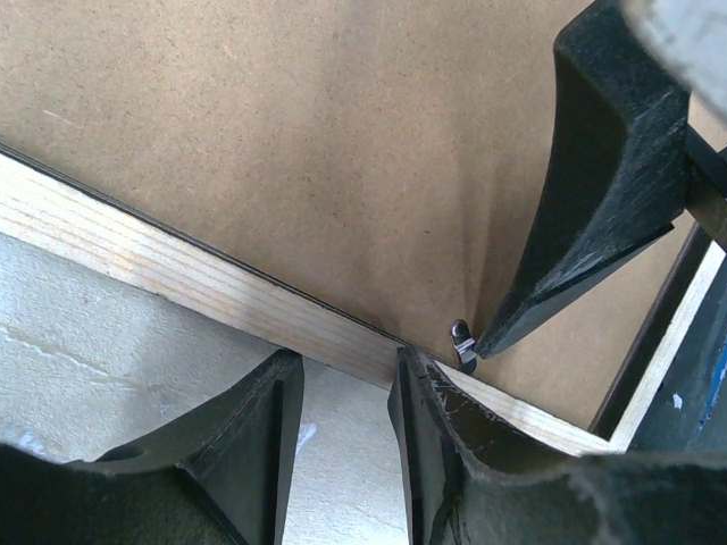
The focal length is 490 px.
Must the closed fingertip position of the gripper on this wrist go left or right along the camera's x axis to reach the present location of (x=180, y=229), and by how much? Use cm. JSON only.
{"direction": "left", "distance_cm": 4.2}

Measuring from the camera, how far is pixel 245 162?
0.411ft

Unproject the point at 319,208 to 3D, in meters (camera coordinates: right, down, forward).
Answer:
(-0.012, -0.018, 0.137)

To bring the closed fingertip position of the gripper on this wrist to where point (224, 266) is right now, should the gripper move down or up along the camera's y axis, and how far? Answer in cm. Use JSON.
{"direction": "up", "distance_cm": 2.8}

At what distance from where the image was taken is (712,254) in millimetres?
217

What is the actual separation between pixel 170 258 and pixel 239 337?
39 millimetres

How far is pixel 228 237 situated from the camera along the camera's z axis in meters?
0.128

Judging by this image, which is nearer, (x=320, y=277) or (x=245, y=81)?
(x=245, y=81)

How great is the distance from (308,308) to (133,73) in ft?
0.229

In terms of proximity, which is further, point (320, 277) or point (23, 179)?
point (320, 277)

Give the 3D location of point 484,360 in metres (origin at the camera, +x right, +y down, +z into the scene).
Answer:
(0.045, 0.033, 0.180)

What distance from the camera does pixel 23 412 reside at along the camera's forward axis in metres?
0.125

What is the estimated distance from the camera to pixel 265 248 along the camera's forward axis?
0.435 ft

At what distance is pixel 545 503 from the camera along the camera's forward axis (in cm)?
3.9

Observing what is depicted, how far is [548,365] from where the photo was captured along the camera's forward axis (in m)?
0.196

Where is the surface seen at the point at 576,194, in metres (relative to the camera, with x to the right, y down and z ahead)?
(0.046, -0.017, 0.105)

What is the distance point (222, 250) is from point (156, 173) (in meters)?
0.024

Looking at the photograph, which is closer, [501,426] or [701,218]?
[501,426]

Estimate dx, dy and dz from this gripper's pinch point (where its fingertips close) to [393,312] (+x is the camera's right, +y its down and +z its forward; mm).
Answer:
(13, -13, 9)

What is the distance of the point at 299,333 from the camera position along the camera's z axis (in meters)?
0.135

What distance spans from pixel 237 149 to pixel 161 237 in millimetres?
29

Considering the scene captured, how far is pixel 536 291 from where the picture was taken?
0.130m

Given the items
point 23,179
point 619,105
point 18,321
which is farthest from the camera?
point 18,321

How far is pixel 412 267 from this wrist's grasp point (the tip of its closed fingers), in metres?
0.035

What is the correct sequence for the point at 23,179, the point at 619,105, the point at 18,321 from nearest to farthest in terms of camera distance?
the point at 619,105 → the point at 23,179 → the point at 18,321

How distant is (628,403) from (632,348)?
0.025 metres

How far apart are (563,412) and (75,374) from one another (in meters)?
0.184
